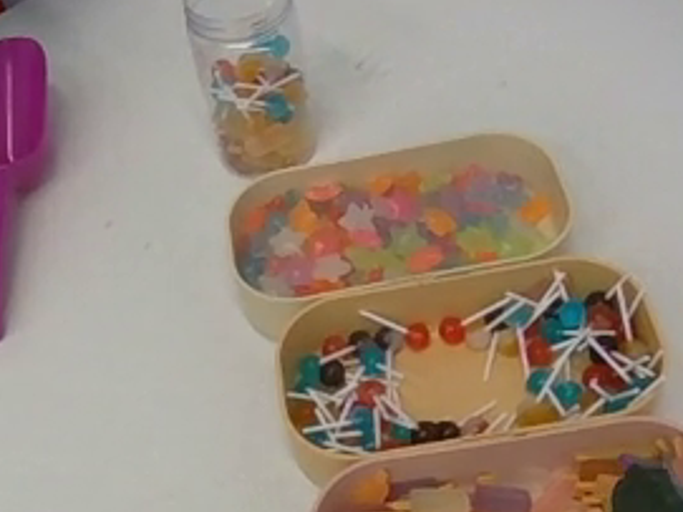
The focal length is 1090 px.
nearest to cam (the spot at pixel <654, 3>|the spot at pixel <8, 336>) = spot at pixel <8, 336>
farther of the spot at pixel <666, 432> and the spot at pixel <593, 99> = spot at pixel <593, 99>
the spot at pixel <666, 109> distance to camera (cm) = 70.5
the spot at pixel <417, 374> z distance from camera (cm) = 57.5
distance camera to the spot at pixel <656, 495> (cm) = 13.2
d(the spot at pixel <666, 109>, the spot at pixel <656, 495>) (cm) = 60.8
